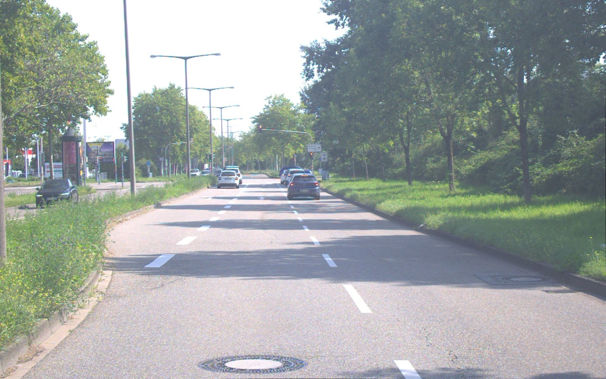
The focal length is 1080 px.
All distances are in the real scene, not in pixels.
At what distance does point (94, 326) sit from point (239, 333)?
1.53 meters

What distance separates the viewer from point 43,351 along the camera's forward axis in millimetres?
9000

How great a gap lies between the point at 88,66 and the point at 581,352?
53.2 meters

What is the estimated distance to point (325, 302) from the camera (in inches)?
493

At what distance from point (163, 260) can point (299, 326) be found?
8355mm

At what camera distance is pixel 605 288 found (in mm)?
13466

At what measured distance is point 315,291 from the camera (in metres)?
13.8

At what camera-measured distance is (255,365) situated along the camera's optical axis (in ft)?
27.7

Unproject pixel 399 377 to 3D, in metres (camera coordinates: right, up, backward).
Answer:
(0.74, -1.43, -8.11)

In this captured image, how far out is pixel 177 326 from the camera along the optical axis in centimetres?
1065

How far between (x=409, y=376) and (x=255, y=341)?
202 cm

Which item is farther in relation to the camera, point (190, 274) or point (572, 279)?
point (190, 274)

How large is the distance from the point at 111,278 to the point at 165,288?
1436 mm

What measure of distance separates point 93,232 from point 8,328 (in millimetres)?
8755

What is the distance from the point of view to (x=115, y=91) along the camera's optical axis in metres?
76.7

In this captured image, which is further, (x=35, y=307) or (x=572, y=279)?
(x=572, y=279)

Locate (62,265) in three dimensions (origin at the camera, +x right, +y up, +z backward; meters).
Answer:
(-2.30, -0.76, -10.43)

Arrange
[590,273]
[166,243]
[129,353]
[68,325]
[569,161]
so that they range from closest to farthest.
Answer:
[129,353] → [68,325] → [590,273] → [166,243] → [569,161]

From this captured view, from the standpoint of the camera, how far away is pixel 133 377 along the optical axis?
314 inches

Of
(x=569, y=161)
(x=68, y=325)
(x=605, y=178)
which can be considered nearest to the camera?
(x=68, y=325)

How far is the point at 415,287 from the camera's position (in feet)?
46.6

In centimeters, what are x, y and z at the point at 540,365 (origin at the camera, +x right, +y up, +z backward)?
(190, -142, -859)

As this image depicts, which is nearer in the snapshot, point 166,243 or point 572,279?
point 572,279
